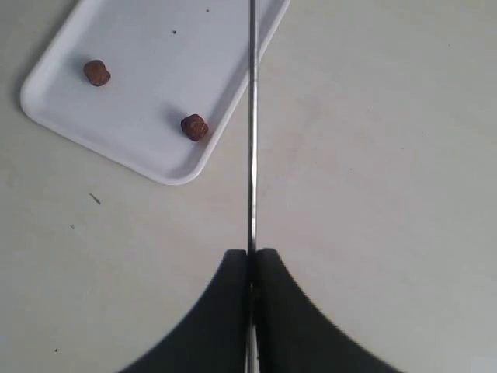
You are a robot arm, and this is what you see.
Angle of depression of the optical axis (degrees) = 80
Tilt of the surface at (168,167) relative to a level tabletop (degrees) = 4
